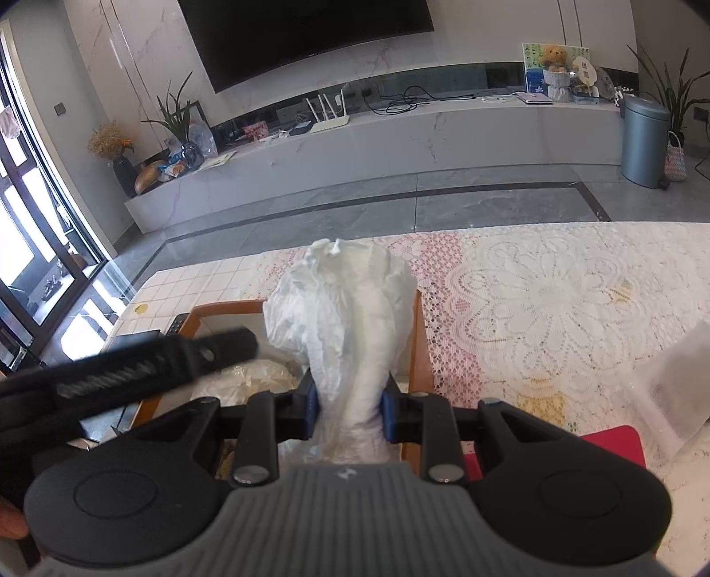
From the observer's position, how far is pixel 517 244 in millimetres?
386

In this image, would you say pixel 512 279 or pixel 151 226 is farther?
pixel 151 226

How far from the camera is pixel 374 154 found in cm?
144.3

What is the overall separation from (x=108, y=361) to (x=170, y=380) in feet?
0.08

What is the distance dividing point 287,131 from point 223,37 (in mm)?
650

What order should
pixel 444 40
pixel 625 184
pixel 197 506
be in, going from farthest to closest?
pixel 444 40
pixel 625 184
pixel 197 506

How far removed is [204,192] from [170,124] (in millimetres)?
474

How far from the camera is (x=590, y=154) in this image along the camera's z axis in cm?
115.3

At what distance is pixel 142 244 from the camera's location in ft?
6.33

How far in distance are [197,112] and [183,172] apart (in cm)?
37.6

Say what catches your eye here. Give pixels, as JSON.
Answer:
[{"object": "clear packet", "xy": [675, 382]}, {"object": "lace tablecloth", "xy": [555, 302]}, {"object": "white crumpled bag", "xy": [344, 311]}]

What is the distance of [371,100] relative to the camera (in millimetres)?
1453

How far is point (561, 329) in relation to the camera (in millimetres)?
285

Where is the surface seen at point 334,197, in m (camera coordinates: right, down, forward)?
(-0.076, -0.469, 1.501)

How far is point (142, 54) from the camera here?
4.170ft

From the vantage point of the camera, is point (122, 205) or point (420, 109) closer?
point (420, 109)

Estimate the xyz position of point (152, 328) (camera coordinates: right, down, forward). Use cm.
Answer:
(-32.3, 5.0, 47.1)

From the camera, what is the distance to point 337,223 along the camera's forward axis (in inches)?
52.39
